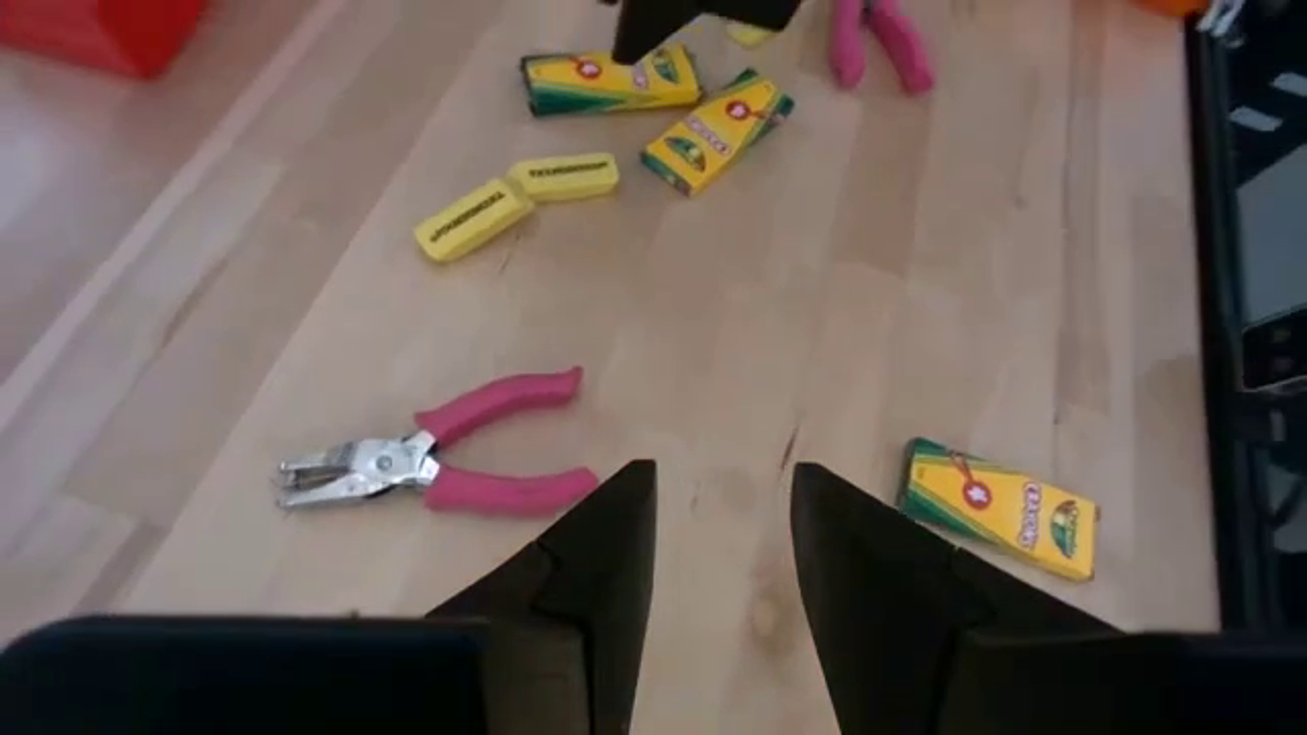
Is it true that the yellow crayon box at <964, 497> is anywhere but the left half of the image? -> Yes
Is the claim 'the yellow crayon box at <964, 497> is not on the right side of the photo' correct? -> No
